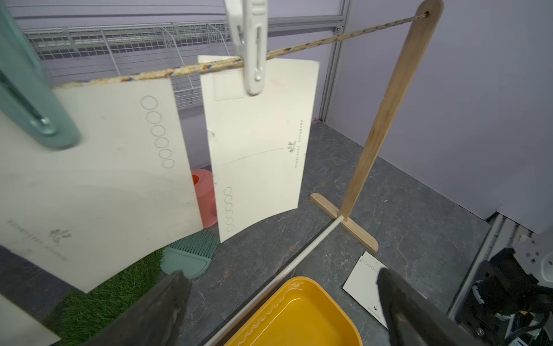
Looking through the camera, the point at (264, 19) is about 111 millimetres away.
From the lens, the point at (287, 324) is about 383 millimetres away.
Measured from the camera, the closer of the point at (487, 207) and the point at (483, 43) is the point at (483, 43).
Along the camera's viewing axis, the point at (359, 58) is 743 millimetres out.
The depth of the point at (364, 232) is 521 millimetres.
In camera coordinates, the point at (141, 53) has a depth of 459 millimetres.
